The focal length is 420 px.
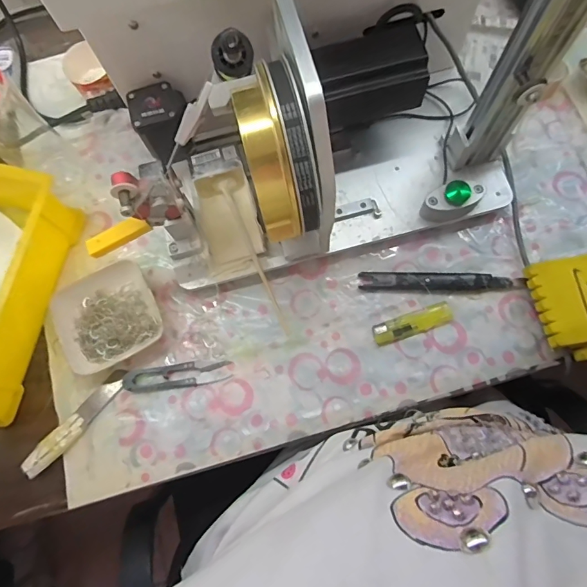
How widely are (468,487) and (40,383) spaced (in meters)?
0.398

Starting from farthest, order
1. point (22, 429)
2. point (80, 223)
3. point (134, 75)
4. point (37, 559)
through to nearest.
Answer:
point (37, 559) → point (80, 223) → point (22, 429) → point (134, 75)

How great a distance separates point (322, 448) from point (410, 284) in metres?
0.177

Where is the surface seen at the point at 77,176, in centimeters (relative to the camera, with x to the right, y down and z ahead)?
(-24.7, -13.5, 48.1)

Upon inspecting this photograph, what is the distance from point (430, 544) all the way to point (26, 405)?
1.284ft

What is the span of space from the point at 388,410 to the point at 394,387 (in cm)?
2.2

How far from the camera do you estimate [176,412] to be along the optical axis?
39.8 cm

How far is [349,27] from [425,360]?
317 millimetres

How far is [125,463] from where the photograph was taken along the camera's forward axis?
38.9 centimetres

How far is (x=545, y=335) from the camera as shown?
393mm

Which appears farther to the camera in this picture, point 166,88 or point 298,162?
point 166,88

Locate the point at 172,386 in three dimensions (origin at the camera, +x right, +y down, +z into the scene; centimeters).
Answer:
(-11.7, 9.0, 40.7)

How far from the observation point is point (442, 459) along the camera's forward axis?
0.947ft

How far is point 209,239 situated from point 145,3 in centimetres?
19.7

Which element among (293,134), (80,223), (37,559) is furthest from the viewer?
(37,559)

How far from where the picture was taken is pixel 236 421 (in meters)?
0.396

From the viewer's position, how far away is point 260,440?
15.32 inches

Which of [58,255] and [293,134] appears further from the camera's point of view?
[58,255]

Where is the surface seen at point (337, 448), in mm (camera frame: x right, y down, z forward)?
(37, 130, 351)

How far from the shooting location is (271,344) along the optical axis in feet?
1.361

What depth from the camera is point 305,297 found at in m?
0.427

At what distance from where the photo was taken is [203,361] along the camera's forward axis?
412mm

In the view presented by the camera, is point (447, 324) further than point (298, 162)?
Yes
